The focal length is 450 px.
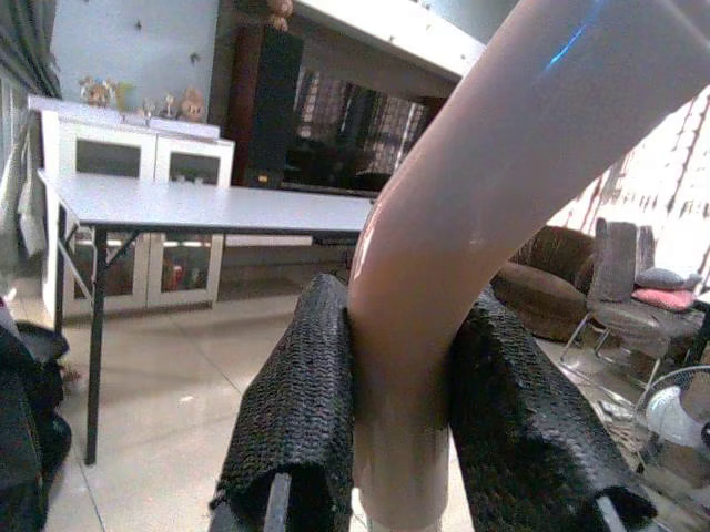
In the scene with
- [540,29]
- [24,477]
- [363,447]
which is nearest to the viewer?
[540,29]

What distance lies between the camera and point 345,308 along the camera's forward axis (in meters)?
0.078

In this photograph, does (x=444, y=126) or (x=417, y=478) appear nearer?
(x=444, y=126)

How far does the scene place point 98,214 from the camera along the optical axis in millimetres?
1027

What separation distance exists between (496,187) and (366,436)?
0.050 m

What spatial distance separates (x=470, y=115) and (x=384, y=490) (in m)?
0.071

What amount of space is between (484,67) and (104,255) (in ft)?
3.692

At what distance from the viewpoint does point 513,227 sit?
0.069 metres

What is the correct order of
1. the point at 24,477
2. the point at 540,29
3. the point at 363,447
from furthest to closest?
the point at 24,477 > the point at 363,447 > the point at 540,29

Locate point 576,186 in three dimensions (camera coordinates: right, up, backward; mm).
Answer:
(34, 11, -69)

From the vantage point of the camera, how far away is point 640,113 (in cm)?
6.2

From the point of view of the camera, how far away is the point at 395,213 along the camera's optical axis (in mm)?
67

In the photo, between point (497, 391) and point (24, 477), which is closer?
point (497, 391)

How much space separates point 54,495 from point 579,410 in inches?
53.15

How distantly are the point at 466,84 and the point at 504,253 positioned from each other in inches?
1.05

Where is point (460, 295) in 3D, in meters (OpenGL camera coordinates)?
(0.016, -0.006, -0.070)

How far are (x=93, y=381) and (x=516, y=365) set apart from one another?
4.112 feet

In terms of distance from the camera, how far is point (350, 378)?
2.50 inches

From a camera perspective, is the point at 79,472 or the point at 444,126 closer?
the point at 444,126

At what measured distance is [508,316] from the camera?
82mm

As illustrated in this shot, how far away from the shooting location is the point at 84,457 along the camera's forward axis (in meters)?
1.160

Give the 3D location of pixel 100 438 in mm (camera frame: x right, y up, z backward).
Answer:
(-708, -493, -1233)

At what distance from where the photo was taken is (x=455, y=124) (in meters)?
0.063
